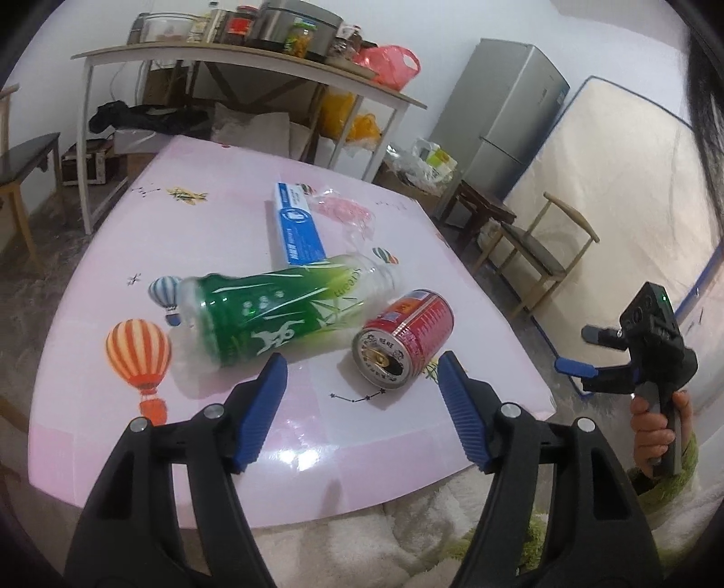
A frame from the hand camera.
What is the distance between the pink wrapper at pixel (346, 213) and the table at pixel (407, 434), measured point to point? (in cm) No need to be exact.
34 cm
Give me the range from the camera to the table at pixel (407, 434). (in cm) No need to be exact.
21 cm
Can you see whether the pink wrapper at pixel (346, 213) or the spot at pixel (571, 260) is farther from the camera?
the spot at pixel (571, 260)
Which one is deeper in the image, the spot at pixel (577, 173) or the spot at pixel (413, 237)?
the spot at pixel (577, 173)
closest to cam between the spot at pixel (541, 111) and the spot at pixel (194, 294)?
the spot at pixel (194, 294)
Which is nearer to us in this shot, the spot at pixel (321, 267) or the spot at pixel (372, 206)?
the spot at pixel (321, 267)
Could you work out the distance between the spot at pixel (577, 173) and the spot at pixel (541, 111)? (in cm) No need to be exact.
57 cm
